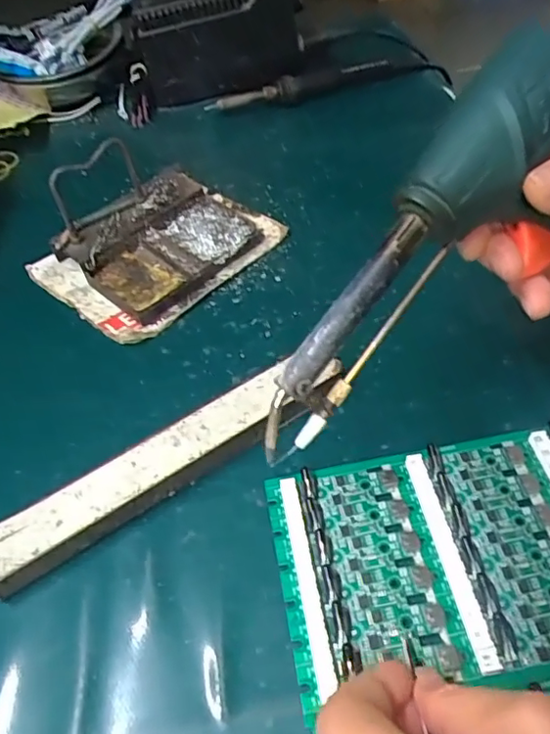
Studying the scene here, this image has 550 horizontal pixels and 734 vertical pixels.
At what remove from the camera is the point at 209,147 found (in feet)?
1.632

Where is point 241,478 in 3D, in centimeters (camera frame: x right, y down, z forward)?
(-1.7, 5.7, 28.5)

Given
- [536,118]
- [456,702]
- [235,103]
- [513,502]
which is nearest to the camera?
[456,702]

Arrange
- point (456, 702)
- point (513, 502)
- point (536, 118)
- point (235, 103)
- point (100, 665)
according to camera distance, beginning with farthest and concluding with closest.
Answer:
point (235, 103)
point (513, 502)
point (100, 665)
point (536, 118)
point (456, 702)

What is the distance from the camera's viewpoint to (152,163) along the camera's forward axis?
48.0 cm

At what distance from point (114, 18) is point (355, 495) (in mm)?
531

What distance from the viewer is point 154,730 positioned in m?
0.216

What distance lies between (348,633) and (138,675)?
0.088 meters

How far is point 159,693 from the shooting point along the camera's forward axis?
0.223m

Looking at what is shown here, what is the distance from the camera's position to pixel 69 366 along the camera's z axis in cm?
34.7

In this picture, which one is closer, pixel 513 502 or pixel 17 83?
pixel 513 502

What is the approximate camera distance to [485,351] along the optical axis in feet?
1.031

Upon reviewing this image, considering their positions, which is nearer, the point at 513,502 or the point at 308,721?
the point at 308,721

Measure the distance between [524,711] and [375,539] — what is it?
0.108 meters

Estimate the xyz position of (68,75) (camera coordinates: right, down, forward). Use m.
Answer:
(-0.190, -0.268, 0.511)

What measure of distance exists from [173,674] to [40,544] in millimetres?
82

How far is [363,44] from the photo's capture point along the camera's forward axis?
1.730 feet

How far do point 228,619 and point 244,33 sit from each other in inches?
19.25

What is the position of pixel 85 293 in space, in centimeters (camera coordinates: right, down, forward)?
(-12.9, -5.0, 37.8)

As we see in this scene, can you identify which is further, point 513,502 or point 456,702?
point 513,502

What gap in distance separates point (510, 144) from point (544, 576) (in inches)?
6.94

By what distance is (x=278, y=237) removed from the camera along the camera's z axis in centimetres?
39.7

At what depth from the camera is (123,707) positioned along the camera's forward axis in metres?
0.221
